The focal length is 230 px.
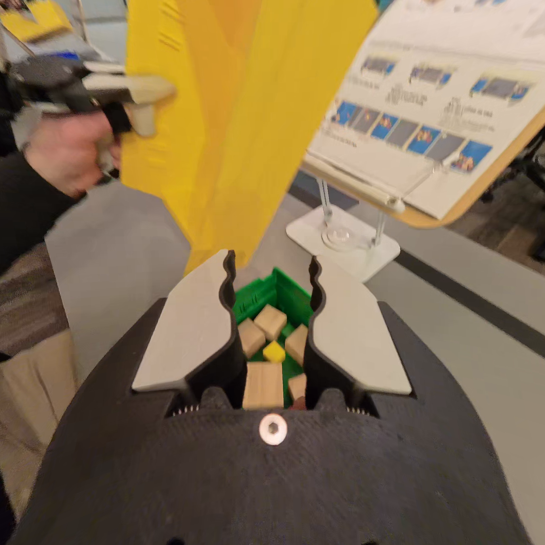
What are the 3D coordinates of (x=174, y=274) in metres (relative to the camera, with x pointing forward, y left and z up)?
(0.480, 0.207, -0.003)

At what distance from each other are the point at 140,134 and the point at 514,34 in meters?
0.481

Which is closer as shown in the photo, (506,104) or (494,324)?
(506,104)

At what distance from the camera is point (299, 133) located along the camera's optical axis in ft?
0.678

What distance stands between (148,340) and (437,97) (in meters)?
0.452

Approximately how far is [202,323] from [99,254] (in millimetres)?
579

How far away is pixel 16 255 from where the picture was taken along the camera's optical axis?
296mm

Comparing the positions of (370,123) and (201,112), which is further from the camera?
(370,123)

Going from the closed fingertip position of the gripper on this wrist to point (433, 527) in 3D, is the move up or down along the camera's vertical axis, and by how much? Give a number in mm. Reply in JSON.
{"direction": "down", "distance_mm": 52}

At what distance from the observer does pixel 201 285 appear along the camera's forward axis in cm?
9.8

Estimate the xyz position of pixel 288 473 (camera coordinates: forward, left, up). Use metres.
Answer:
(0.043, -0.003, -0.038)

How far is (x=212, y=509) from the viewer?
39mm

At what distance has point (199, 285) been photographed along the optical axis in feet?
0.321

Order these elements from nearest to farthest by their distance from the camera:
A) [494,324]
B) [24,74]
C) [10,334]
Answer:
1. [24,74]
2. [494,324]
3. [10,334]

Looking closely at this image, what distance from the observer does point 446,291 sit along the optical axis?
1.428 ft

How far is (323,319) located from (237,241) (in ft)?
0.671

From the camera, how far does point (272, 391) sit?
0.286 m

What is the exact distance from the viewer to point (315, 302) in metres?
0.102

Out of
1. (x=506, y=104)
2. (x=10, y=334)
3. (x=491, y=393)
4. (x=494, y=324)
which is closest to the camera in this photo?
(x=506, y=104)

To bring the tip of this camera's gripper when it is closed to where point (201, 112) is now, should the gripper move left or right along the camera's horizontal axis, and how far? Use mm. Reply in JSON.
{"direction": "left", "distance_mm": 97}

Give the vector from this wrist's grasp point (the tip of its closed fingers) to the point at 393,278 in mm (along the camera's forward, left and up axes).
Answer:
(315, -242, -22)

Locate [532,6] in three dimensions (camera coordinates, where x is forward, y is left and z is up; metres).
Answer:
(0.283, -0.323, 0.330)

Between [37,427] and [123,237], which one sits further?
[123,237]

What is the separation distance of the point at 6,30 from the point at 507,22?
70.67 inches

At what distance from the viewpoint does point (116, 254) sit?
0.520 meters

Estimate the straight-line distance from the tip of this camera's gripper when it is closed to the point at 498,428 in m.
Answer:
0.400

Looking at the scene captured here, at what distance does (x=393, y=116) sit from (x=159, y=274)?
505mm
